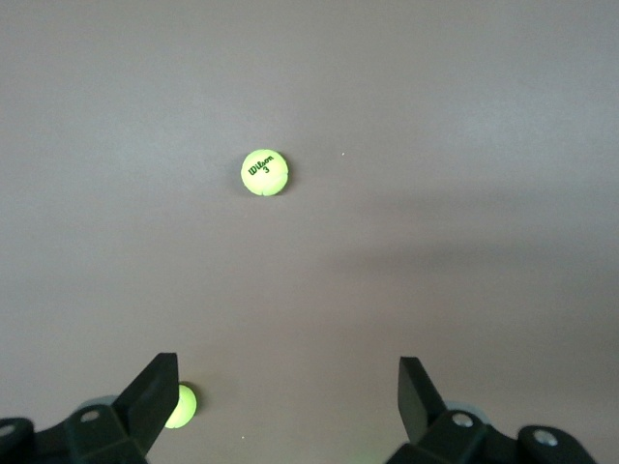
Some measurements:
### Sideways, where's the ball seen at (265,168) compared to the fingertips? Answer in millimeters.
Left by 57 mm

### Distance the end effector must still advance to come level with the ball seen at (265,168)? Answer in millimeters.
~382 mm

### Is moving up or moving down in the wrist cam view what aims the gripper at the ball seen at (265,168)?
Up

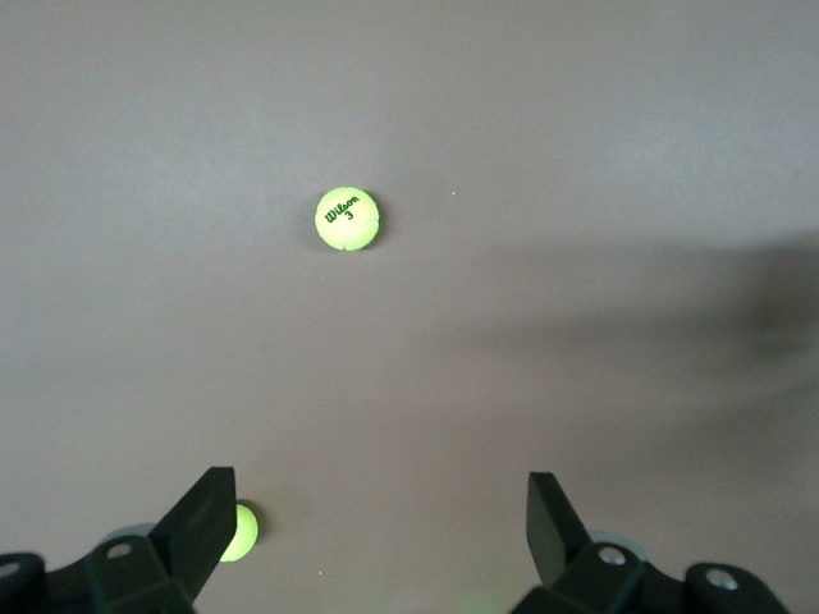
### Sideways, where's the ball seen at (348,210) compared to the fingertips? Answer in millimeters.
Left by 58 mm

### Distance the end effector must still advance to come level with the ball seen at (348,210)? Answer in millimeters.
~367 mm

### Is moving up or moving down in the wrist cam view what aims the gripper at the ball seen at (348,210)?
Up

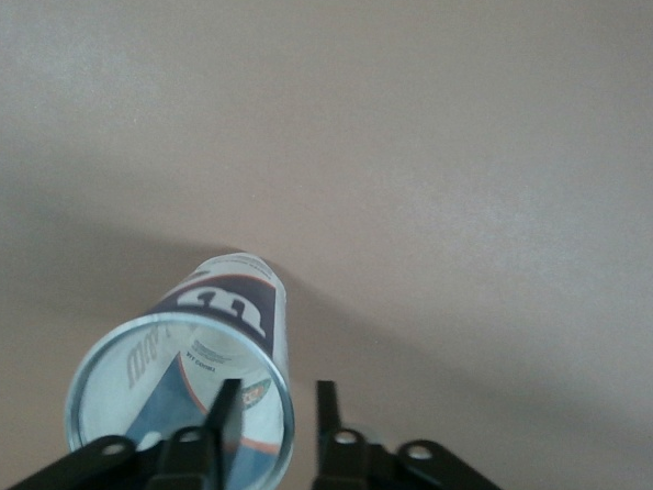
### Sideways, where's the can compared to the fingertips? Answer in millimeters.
Left by 61 mm

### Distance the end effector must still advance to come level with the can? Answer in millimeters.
~25 mm

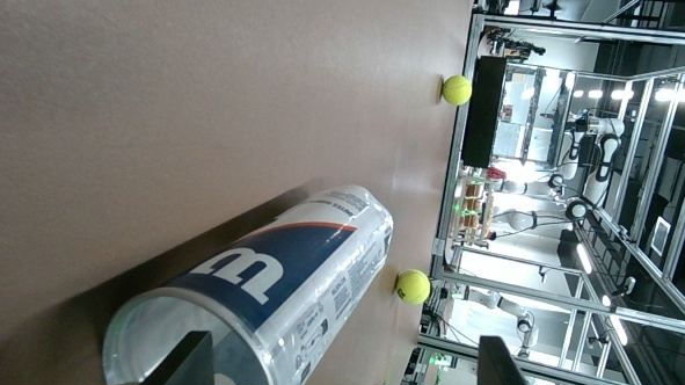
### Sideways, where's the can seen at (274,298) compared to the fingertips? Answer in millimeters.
Left by 30 mm

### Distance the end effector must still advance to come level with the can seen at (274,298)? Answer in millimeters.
~19 mm

